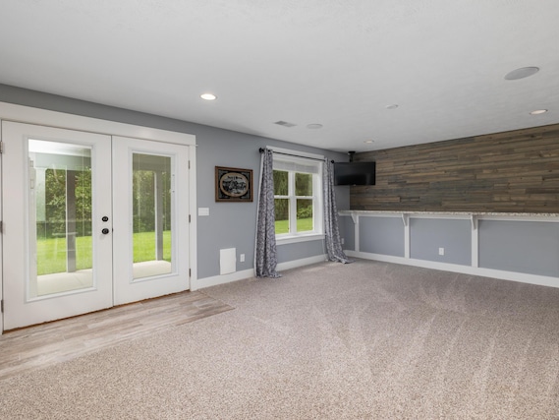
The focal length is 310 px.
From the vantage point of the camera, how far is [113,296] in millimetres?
3723

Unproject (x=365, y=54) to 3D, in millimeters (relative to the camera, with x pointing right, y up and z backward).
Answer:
(667, 1192, -2338)

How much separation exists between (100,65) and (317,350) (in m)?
2.94

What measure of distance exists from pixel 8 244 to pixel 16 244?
57 millimetres

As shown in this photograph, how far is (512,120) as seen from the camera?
408 cm

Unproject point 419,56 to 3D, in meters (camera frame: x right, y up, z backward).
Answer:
(1.09, 1.19, -2.35)

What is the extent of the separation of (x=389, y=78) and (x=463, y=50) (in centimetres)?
64

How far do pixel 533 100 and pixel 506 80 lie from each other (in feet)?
2.97

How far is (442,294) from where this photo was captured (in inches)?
156

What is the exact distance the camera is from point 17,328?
3141mm

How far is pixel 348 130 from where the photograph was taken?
473 centimetres

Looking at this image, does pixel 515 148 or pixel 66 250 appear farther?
pixel 515 148

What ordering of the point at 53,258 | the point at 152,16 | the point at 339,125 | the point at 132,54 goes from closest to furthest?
the point at 152,16 → the point at 132,54 → the point at 53,258 → the point at 339,125

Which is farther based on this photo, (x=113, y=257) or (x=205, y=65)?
(x=113, y=257)

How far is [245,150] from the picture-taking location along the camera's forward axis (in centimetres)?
495

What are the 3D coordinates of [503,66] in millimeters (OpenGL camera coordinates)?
(1868, 1195, -2486)

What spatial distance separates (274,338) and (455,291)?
9.11 ft

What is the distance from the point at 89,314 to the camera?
352 cm

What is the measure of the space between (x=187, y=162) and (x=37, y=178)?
1609mm

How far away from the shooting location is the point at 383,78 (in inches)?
109

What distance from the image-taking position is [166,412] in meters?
1.83

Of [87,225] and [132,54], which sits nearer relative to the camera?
[132,54]

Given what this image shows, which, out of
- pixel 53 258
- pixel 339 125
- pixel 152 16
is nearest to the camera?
pixel 152 16
